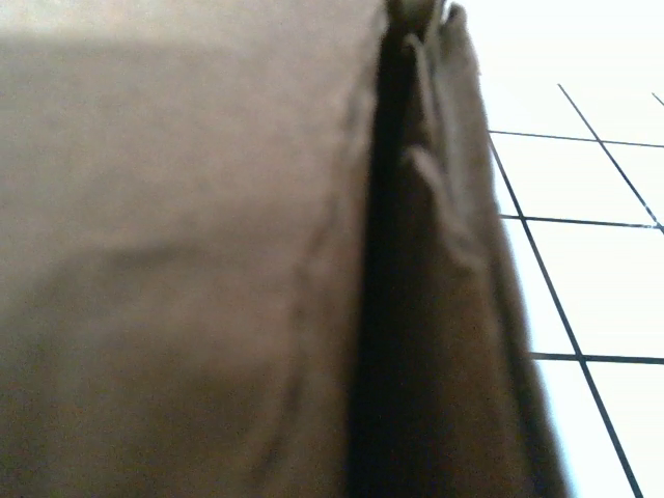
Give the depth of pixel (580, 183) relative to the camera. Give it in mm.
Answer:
302 mm or so.
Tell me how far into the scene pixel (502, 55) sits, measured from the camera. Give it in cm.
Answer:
Roughly 42 cm.
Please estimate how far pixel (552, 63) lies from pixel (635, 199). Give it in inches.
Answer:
~8 in
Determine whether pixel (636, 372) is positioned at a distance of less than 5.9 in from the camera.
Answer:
no
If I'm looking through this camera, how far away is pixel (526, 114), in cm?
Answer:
It's 36 cm away.
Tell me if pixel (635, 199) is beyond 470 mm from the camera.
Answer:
no
